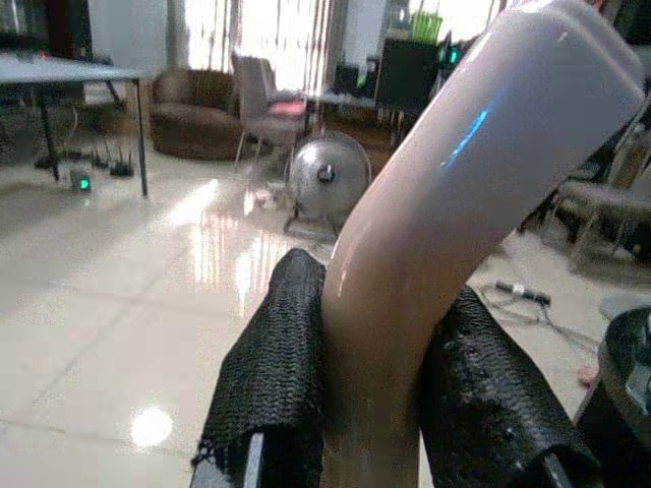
Camera-to-spot at pixel (449, 341) range?
A) 0.046 meters
B) 0.067 meters
B

Please tell me the depth of the spot at pixel (76, 369) as seen from the camera.
A) 1.078 meters
B) 0.312 meters
C) 0.580 meters
A

How far into the scene is the spot at pixel (416, 309), counting from the camera?
A) 0.360 meters
B) 0.203 meters
C) 0.114 meters
D) 0.064 meters
D

Work out how far the spot at pixel (452, 136) is from the camera's viewpoint.
A) 0.062 meters
B) 0.125 meters
C) 0.031 meters
D) 0.016 meters
A

